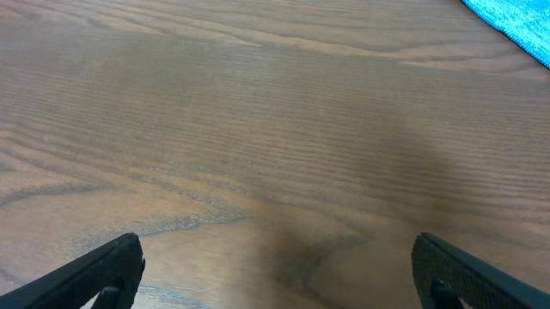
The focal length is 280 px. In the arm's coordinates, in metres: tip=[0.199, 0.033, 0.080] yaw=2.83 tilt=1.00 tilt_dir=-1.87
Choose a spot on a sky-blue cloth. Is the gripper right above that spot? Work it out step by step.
Sky-blue cloth: at (518, 17)
Where the gripper would land: (275, 290)
Error right in the image: about 0.264 m
Error up in the image: about 0.265 m
Image right, in the arm's axes = (cos(yaw), sin(yaw)) = (cos(2.83), sin(2.83)) = (-0.952, 0.307)
Image up, in the arm's axes = (-sin(yaw), cos(yaw)) = (-0.307, -0.952)
Move = error right * image right + error up * image up = 0.264 * (-0.952, 0.307) + 0.265 * (-0.307, -0.952) = (-0.333, -0.171) m
Goal = tip + move = (0.199, 0.033) + (-0.333, -0.171) = (-0.134, -0.138) m
Distance to move = sqrt((-0.333)^2 + (-0.171)^2) = 0.374 m
Lined up (within 0.02 m)? 0.374 >= 0.02, so no
